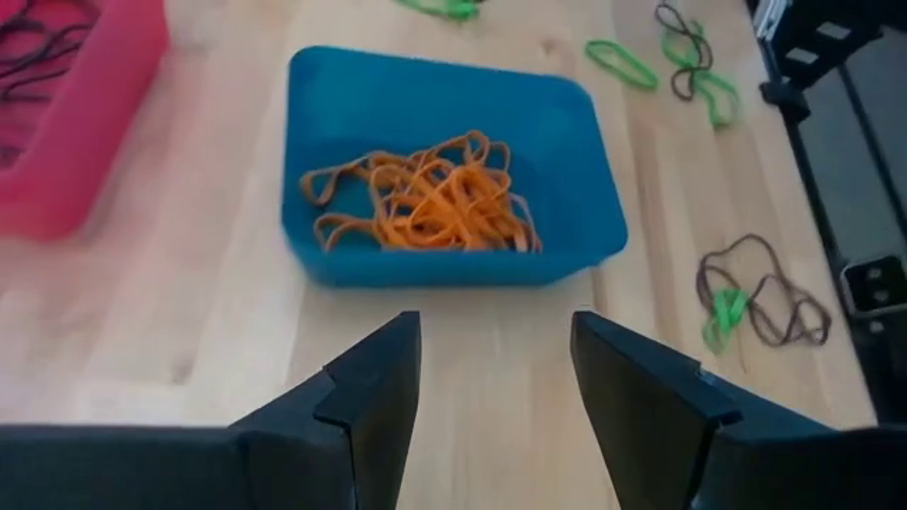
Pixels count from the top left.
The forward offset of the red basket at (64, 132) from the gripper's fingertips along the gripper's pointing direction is 12.0 centimeters.
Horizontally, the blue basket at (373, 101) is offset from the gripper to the left.
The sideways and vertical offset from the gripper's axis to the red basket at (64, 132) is 19.2 centimeters left and 3.9 centimeters up.
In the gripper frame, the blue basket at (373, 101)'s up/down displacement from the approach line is 5.1 centimeters up.
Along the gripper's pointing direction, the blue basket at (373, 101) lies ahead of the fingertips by 20.8 centimeters.
